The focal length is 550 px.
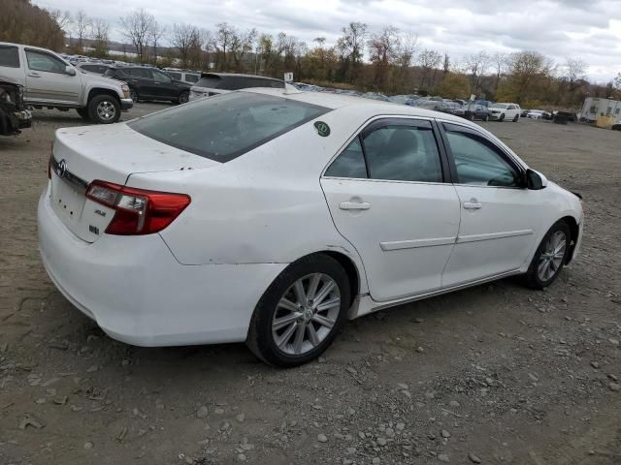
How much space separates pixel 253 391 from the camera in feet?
9.80

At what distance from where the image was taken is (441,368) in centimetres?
348

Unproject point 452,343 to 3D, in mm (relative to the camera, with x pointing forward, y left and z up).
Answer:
(3840, -999, -781)

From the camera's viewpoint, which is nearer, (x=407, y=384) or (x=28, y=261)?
(x=407, y=384)

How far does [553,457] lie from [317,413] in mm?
1212

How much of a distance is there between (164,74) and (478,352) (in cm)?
2422

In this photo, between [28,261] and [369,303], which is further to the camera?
[28,261]

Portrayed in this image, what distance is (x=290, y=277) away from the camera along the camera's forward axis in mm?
2943

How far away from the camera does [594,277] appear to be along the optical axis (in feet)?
18.4

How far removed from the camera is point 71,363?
10.1 ft

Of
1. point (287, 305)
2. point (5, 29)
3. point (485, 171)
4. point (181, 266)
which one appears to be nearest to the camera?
point (181, 266)

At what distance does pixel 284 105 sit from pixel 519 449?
242cm

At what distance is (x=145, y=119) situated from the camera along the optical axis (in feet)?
12.5

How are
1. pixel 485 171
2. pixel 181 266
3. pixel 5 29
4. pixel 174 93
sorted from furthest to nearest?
pixel 5 29, pixel 174 93, pixel 485 171, pixel 181 266

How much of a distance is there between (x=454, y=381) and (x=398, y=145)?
60.5 inches

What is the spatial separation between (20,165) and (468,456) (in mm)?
7645

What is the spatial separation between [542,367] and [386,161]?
173 centimetres

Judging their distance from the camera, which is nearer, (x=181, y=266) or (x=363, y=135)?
(x=181, y=266)

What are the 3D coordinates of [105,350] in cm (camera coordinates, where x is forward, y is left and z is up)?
(322, 121, -69)

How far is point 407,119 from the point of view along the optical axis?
370 cm

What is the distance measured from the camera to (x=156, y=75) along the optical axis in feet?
81.3

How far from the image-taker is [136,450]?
2477 mm

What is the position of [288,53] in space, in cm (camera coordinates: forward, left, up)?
(7856, 314, 2573)
